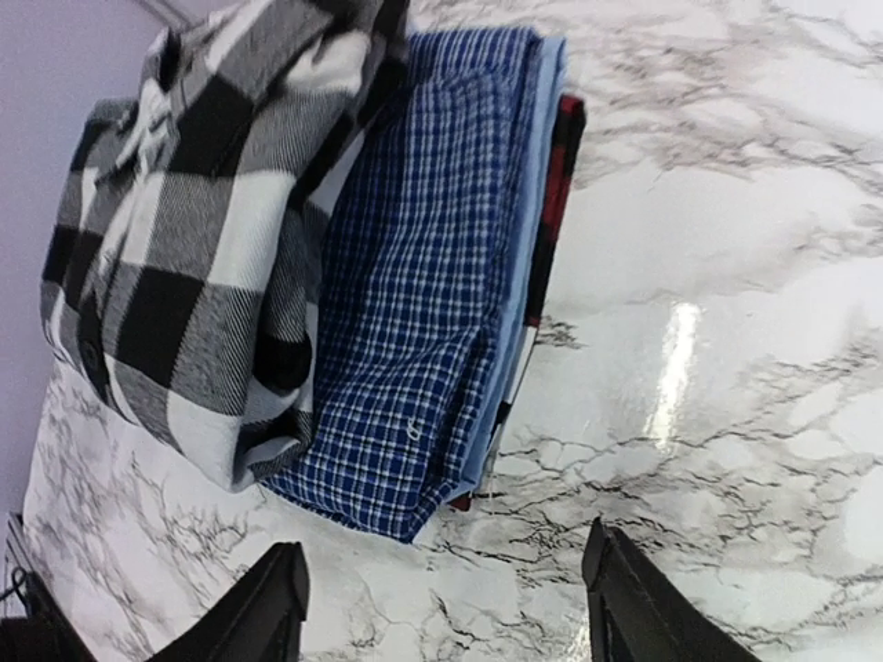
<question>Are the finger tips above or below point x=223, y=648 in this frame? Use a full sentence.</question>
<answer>In the frame, the finger tips are above point x=223, y=648.</answer>
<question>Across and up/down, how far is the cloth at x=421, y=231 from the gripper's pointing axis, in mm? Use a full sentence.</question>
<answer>The sideways and vertical offset from the gripper's axis to the cloth at x=421, y=231 is 4 millimetres to the left and 44 millimetres up.</answer>
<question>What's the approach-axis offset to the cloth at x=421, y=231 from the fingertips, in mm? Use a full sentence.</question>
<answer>Projected onto the approach axis, the distance from the fingertips to the cloth at x=421, y=231 comes to 108 millimetres.</answer>
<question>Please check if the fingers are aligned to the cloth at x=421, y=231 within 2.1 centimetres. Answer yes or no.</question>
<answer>no</answer>
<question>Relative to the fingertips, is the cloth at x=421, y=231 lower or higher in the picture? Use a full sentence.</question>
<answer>The cloth at x=421, y=231 is higher in the picture.</answer>
